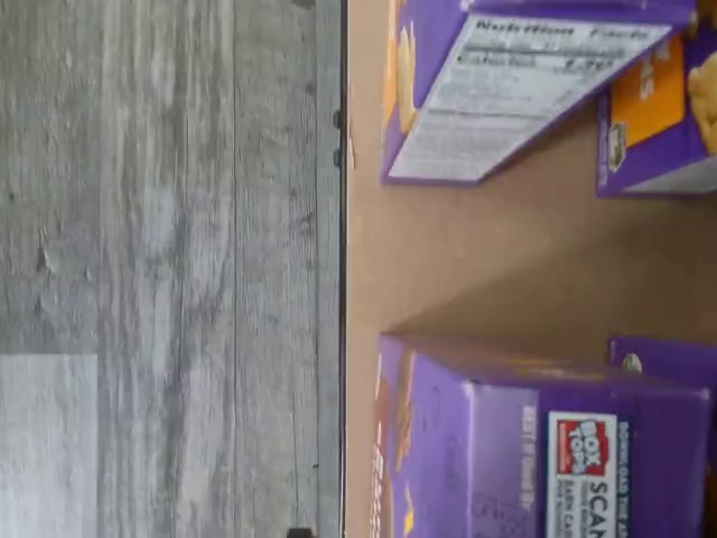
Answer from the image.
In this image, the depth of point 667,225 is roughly 33.0 cm.
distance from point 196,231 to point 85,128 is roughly 8.5 cm
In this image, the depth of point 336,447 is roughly 39.1 cm.
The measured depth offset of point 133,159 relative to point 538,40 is 24.3 cm.
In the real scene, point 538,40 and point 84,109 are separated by 31.6 cm, point to point.
